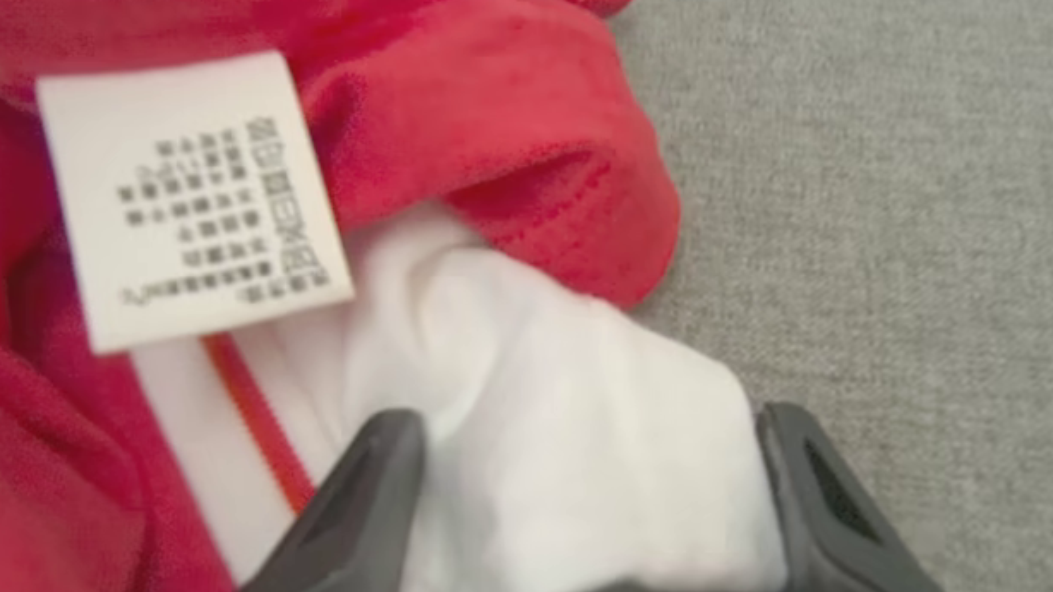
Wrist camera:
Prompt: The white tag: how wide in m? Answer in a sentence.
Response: I'd say 0.026 metres.

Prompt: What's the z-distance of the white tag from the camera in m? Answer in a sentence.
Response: Its depth is about 0.092 metres.

